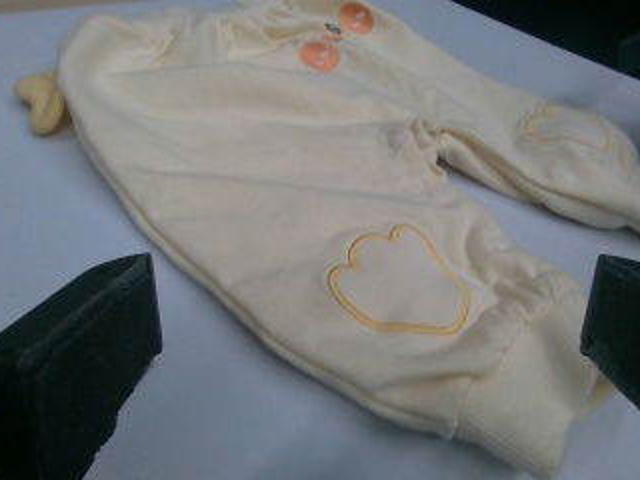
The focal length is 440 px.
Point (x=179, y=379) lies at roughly 16 cm from the camera.
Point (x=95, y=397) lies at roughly 7 cm from the camera.
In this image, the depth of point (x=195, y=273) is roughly 19 cm.
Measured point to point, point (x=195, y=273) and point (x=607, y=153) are 27 cm apart.
